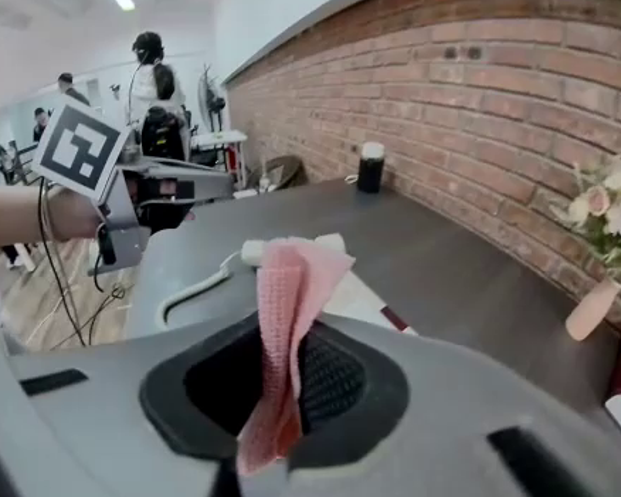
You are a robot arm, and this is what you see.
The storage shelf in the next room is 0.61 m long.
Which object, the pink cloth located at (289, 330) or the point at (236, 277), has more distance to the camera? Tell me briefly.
Looks like the point at (236, 277).
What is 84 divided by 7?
It's 12
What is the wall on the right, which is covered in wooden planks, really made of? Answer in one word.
Brick
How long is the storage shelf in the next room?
0.61 m
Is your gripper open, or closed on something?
Closed on a cloth
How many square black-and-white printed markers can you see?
Just one
